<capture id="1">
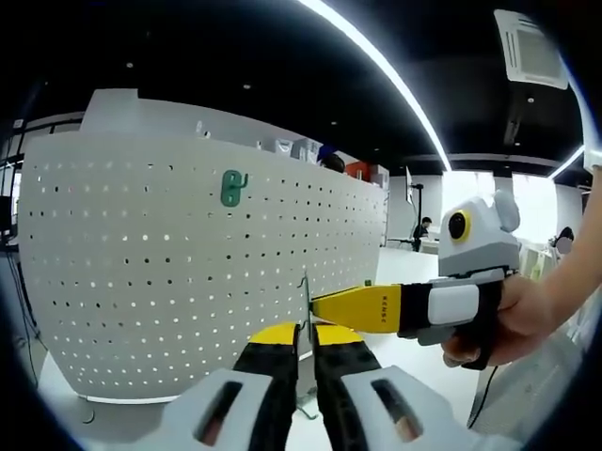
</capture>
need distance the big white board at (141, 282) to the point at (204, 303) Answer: about 8.5 centimeters
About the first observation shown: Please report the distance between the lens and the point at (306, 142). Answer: about 280.3 centimeters
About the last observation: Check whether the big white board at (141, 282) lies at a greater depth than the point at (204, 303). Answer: nope
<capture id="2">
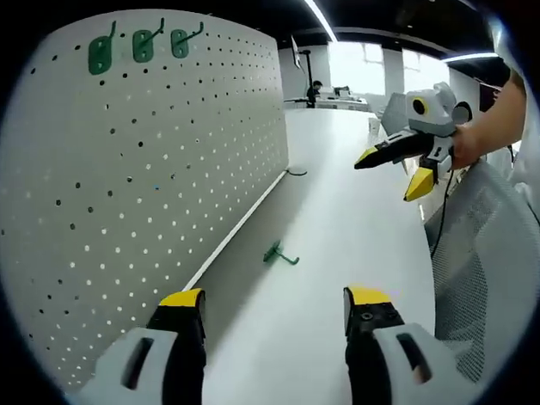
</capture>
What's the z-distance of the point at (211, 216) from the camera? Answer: about 26.5 centimeters
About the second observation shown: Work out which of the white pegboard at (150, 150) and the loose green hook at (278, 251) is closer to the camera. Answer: the white pegboard
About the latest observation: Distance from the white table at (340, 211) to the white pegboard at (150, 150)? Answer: about 33.0 centimeters
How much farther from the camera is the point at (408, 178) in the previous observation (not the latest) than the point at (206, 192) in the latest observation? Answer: 168.0 centimeters
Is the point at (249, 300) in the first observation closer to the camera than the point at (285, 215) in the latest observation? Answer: yep
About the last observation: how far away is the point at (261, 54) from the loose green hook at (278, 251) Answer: about 38.4 centimeters
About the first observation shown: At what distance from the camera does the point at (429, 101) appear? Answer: about 210.3 centimeters
